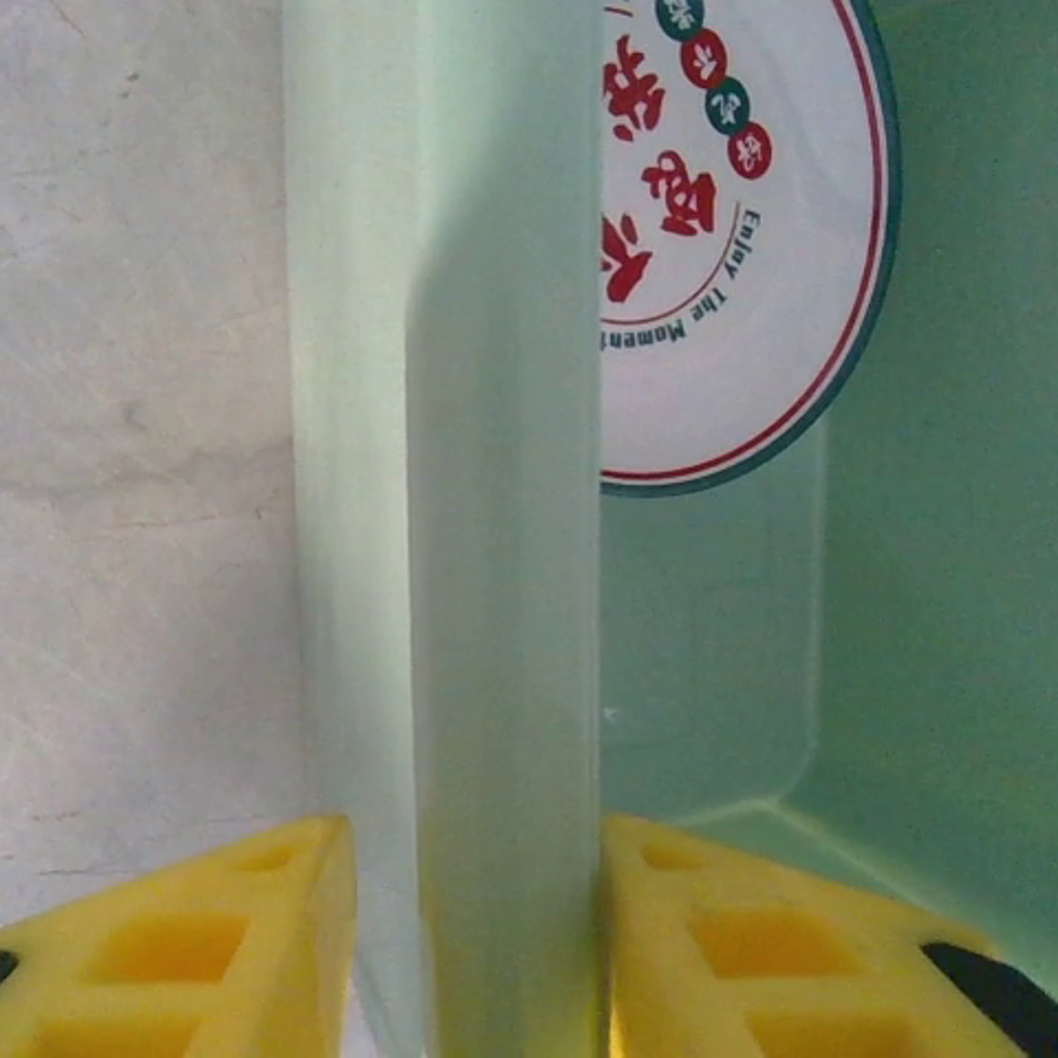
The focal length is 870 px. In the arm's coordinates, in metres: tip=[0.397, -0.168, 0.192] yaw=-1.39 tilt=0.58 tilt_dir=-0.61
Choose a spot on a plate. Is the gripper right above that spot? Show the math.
Plate: pixel (748, 225)
Where the gripper would land: (466, 859)
Offset right in the image ≈ 0.152 m
Offset up in the image ≈ 0.116 m
Image right, in the arm's axes = (cos(yaw), sin(yaw)) = (cos(-1.39), sin(-1.39)) = (0.180, -0.984)
Image up, in the arm's axes = (-sin(yaw), cos(yaw)) = (0.984, 0.180)
Move = offset right × image right + offset up × image up = 0.152 × (0.180, -0.984) + 0.116 × (0.984, 0.180) = (0.142, -0.129) m
Target = tip + move = (0.397, -0.168) + (0.142, -0.129) = (0.539, -0.297) m
Distance to move = √(0.142² + (-0.129)²) = 0.192 m
Lined up (within 0.02 m)? 0.192 ≥ 0.02, so no
